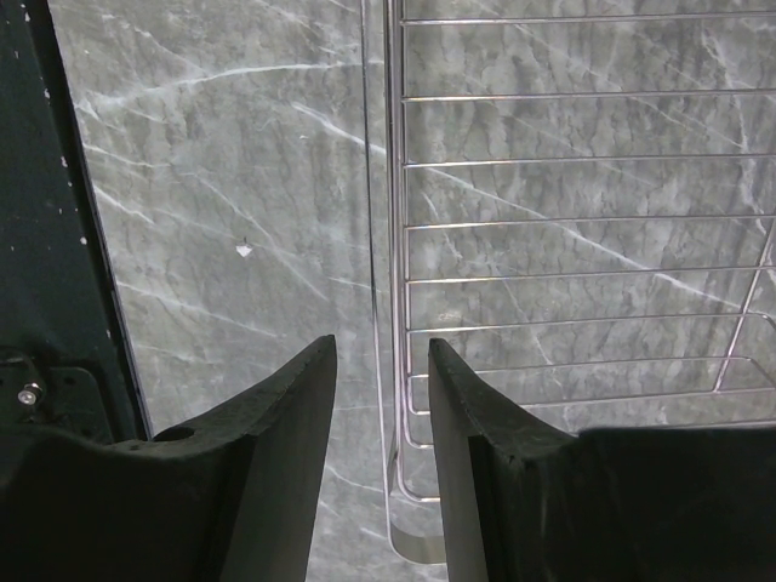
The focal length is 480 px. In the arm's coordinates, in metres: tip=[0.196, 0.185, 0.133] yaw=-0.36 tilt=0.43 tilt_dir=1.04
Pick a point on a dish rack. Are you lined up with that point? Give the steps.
Dish rack: pixel (392, 182)
Spot straight below the gripper: (373, 222)
Offset right in the image ≈ 0.011 m
Offset up in the image ≈ 0.022 m
Image right, in the arm's axes = (cos(yaw), sin(yaw)) = (cos(-0.36), sin(-0.36)) = (0.936, -0.352)
Image up, in the arm's axes = (-sin(yaw), cos(yaw)) = (0.352, 0.936)
Move = offset right · image right + offset up · image up = 0.011 · (0.936, -0.352) + 0.022 · (0.352, 0.936) = (0.018, 0.017) m
New position = tip + move = (0.196, 0.185) + (0.018, 0.017) = (0.214, 0.202) m
Length of the move = √(0.018² + 0.017²) = 0.025 m
Lined up (within 0.02 m)? 0.025 ≥ 0.02, so no
